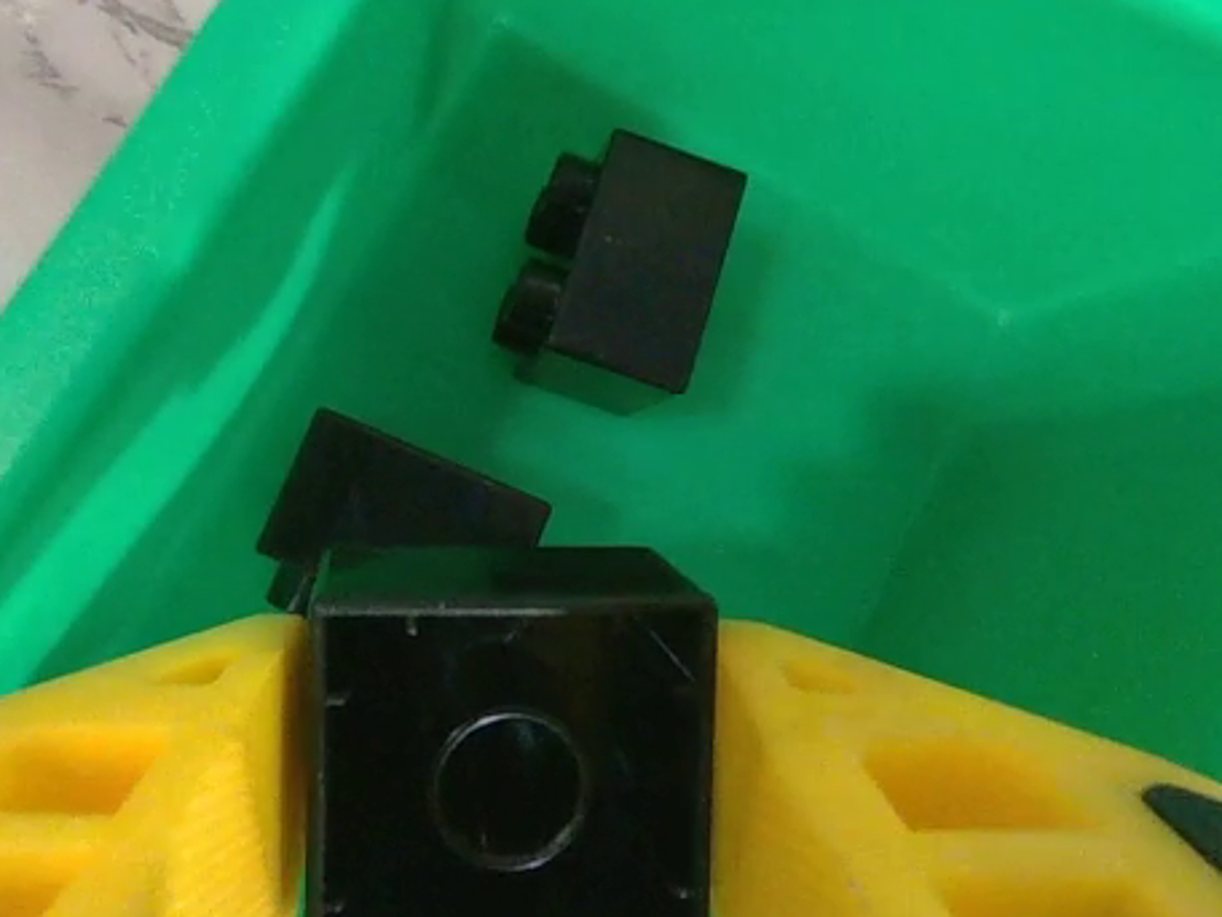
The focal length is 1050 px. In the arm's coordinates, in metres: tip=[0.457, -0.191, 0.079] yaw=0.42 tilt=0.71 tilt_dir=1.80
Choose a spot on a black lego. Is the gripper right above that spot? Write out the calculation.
Black lego: at (513, 768)
Going straight down, the gripper lands at: (505, 673)
Gap right in the picture ≈ -0.001 m
Gap up in the picture ≈ -0.005 m
Picture right, in the arm's axes = (cos(yaw), sin(yaw)) = (cos(0.42), sin(0.42)) = (0.913, 0.408)
Picture up, in the arm's axes = (-sin(yaw), cos(yaw)) = (-0.408, 0.913)
Move = gap right × picture right + gap up × picture up = -0.001 × (0.913, 0.408) + (-0.005) × (-0.408, 0.913) = (0.001, -0.005) m
Target = tip + move = (0.457, -0.191) + (0.001, -0.005) = (0.458, -0.196) m
Distance to move = √(0.001² + (-0.005)²) = 0.005 m
Lined up (within 0.02 m)? 0.005 < 0.02, so yes
